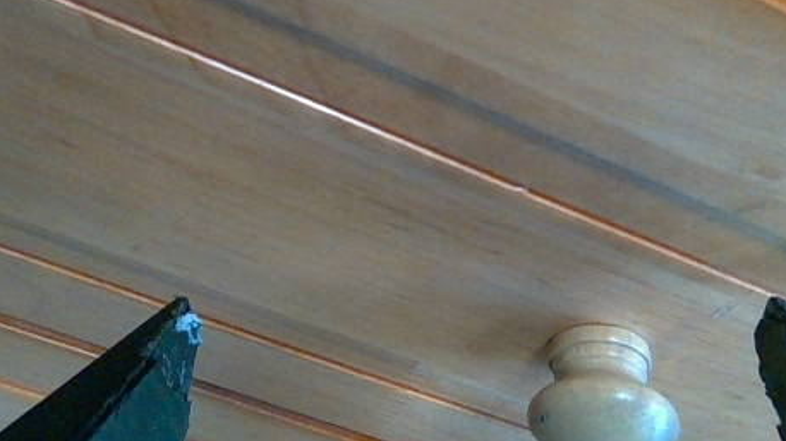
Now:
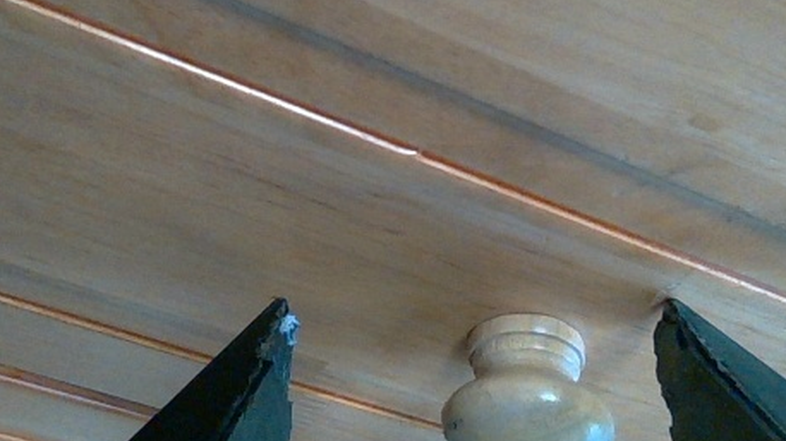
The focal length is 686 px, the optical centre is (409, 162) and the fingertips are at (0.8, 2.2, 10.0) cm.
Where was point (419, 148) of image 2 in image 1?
[526, 185]
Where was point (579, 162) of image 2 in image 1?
[659, 200]
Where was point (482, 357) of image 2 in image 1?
[563, 362]
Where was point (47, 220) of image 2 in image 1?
[196, 234]
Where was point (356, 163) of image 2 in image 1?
[470, 196]
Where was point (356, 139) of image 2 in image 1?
[473, 177]
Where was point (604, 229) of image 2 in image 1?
[677, 255]
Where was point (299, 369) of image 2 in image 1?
[390, 368]
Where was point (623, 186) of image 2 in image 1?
[696, 220]
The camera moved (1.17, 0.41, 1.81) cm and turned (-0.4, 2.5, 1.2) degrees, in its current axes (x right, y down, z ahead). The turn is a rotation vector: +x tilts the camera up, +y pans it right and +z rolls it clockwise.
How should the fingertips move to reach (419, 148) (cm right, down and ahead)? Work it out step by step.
Match in image 1: (526, 185)
Lens distortion: small
Corrected for the turn = (526, 185) rotated by (0.4, -2.5, -1.2) degrees = (496, 178)
Disparity in x = 496 - 419 = 77 px
Pixels from centre = 496 - 409 = 87 px
Depth = (focal length * move right - pixels from centre * move ahead) / disparity = (686 * 1.17 - 87 * 1.81) / 77 = (802.62 - 157.47) / 77 = 645.15 / 77 = 8.4 cm
Right of the camera = (x - centre x) * depth / focal length = (419 - 409) * 8.4 / 686 = 0.1 cm
Down from the camera = (y - centre y) * depth / focal length = (148 - 162) * 8.4 / 686 = -0.2 cm
Offset = (right, down, depth) - fingertips = (0.1, -0.2, 8.4) - (0.8, 2.2, 10.0) = (-0.7, -2.4, -1.6) cm
Between the fingers? no
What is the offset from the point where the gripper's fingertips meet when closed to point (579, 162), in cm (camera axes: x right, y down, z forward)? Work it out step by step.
Match in image 1: (659, 200)
Lens distortion: small
Corrected for the turn = (659, 200) rotated by (0.4, -2.5, -1.2) degrees = (626, 190)
Disparity in x = 626 - 579 = 47 px
Pixels from centre = 626 - 409 = 217 px
Depth = (focal length * move right - pixels from centre * move ahead) / disparity = (686 * 1.17 - 217 * 1.81) / 47 = (802.62 - 392.77) / 47 = 409.85 / 47 = 8.7 cm
Right of the camera = (x - centre x) * depth / focal length = (579 - 409) * 8.7 / 686 = 2.2 cm
Down from the camera = (y - centre y) * depth / focal length = (162 - 162) * 8.7 / 686 = 0.0 cm
Offset = (right, down, depth) - fingertips = (2.2, 0.0, 8.7) - (0.8, 2.2, 10.0) = (1.4, -2.2, -1.3) cm
Between the fingers? no
